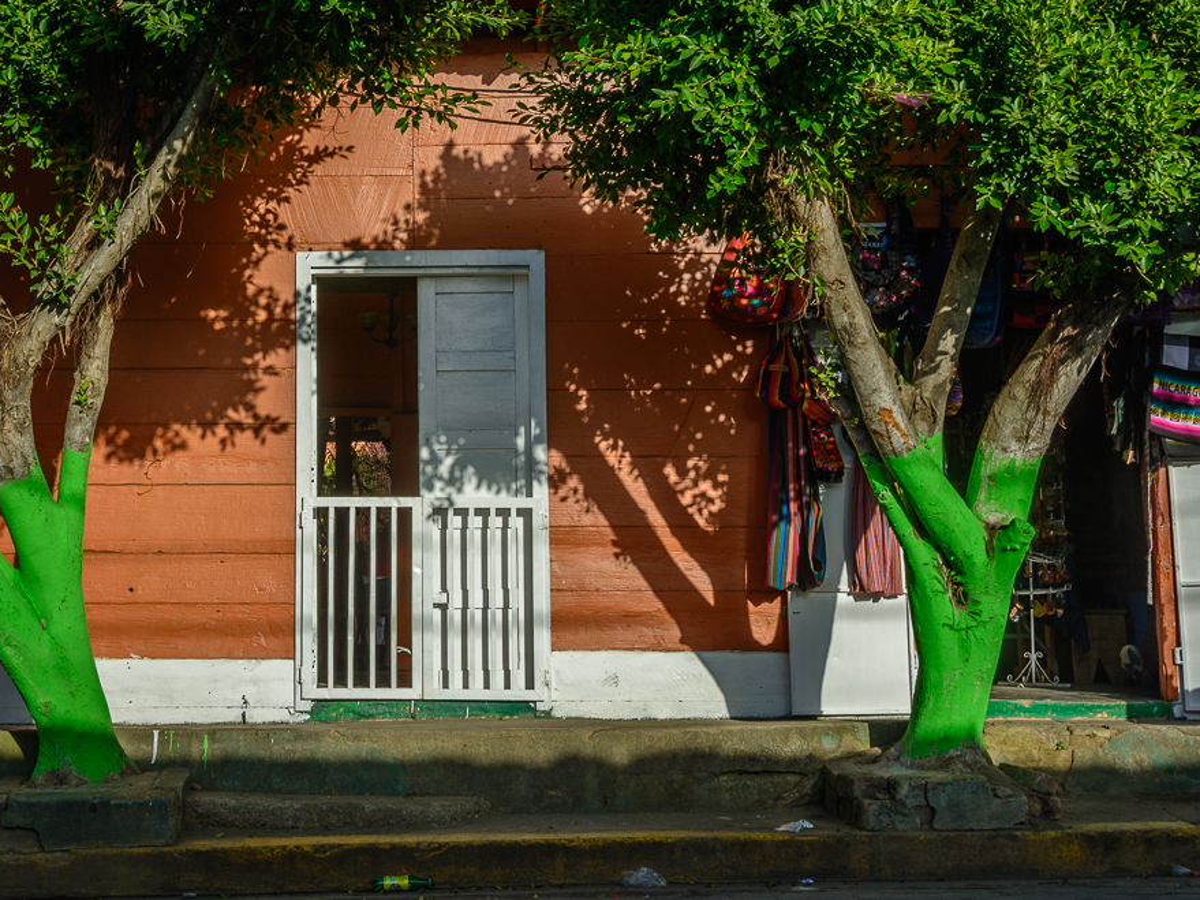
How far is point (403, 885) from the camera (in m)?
4.621
